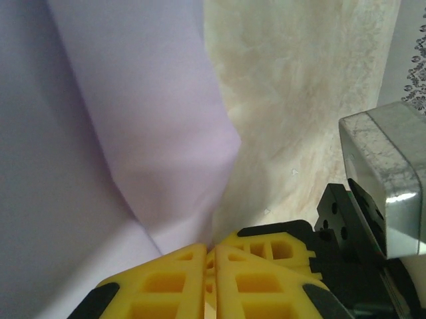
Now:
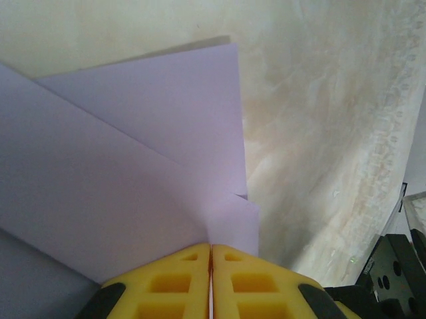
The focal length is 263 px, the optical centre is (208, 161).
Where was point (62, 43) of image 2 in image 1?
out of view
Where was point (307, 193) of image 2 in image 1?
[269, 157]
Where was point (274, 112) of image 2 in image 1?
[246, 70]
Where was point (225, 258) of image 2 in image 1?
on the gripper
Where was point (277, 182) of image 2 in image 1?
[245, 133]
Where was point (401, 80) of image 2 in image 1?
[354, 93]
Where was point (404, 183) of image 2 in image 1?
hidden
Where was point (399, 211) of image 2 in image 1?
hidden
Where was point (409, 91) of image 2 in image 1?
[361, 107]
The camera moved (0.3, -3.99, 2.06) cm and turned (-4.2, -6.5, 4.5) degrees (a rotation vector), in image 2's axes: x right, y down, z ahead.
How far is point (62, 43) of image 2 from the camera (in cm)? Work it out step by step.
Same point in image 1: out of view, so can't triangulate
Depth ~ 5.0 cm
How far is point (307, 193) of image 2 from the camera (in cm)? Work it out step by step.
Same point in image 1: (269, 157)
Lens distortion: small
Corrected for the turn = (269, 157) rotated by (4.2, 6.5, -4.5) degrees = (300, 131)
Parallax in y = 131 - 193 = -62 px
Pixels from centre = 131 - 161 = -30 px
Depth = (focal length * move down - pixels from centre * move ahead) / parallax = (263 * (-3.99) - (-30) * 2.06) / (-62) = (-1049.37 - (-61.8)) / (-62) = -987.57 / (-62) = 15.9 cm
